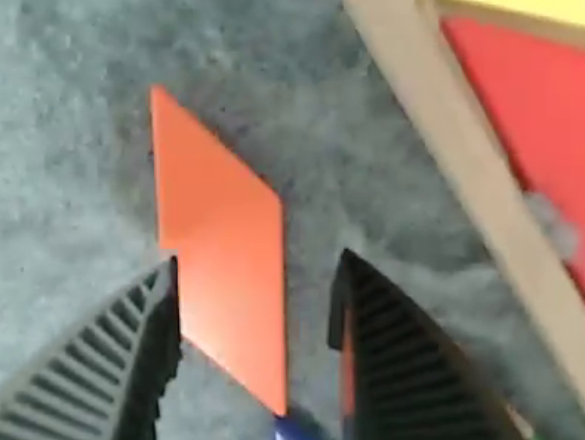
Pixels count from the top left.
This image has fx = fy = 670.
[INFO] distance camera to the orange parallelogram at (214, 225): 6 inches
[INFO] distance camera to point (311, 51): 5 inches
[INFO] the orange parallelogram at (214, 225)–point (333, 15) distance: 2 inches
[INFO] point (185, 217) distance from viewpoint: 6 inches
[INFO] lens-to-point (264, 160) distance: 5 inches
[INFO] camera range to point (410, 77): 5 inches
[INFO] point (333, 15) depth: 5 inches
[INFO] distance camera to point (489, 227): 5 inches
